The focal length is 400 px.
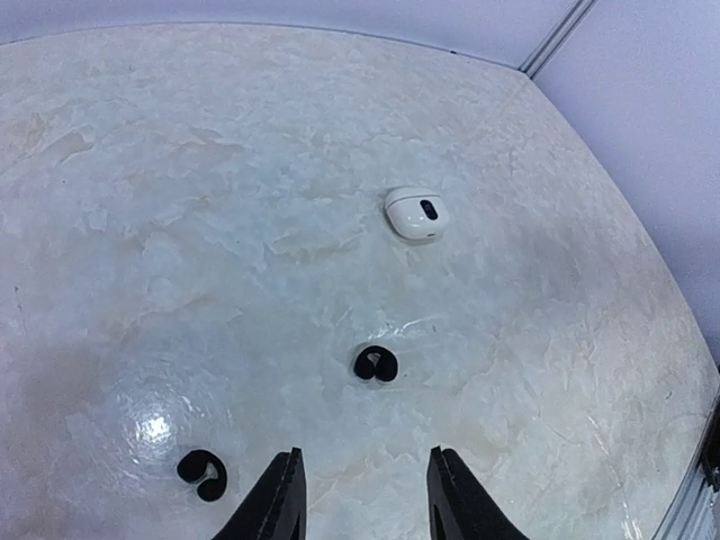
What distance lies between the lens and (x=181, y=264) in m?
0.230

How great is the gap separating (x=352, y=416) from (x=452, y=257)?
0.163 metres

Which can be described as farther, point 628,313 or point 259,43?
point 628,313

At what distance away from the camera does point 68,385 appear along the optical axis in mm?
166

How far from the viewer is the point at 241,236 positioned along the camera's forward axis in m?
0.257

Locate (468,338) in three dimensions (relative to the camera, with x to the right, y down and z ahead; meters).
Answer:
(0.081, 0.051, 0.289)

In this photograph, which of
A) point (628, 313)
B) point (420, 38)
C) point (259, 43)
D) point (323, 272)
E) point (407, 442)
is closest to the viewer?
point (407, 442)

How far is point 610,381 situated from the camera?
33.4cm

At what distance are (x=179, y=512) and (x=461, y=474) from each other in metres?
0.160

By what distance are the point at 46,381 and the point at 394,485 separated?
20.6cm

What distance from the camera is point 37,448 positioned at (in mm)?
142

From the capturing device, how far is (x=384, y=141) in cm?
37.2

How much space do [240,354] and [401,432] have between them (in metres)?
0.108

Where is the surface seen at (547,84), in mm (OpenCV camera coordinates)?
(408, -408, 743)

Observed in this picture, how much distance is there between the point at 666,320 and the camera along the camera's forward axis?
1.496 ft

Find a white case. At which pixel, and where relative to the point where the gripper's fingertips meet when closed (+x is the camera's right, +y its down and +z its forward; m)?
[414, 213], offset (0.040, -0.095, 0.208)

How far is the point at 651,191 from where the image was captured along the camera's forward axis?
608 mm

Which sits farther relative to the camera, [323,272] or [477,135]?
[477,135]
